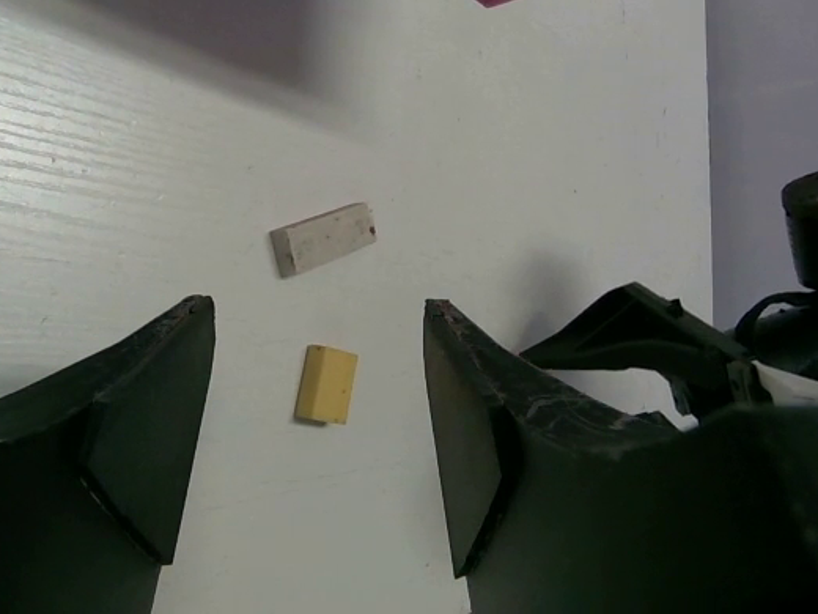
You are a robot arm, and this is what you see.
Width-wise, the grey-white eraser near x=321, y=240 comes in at 21 mm.
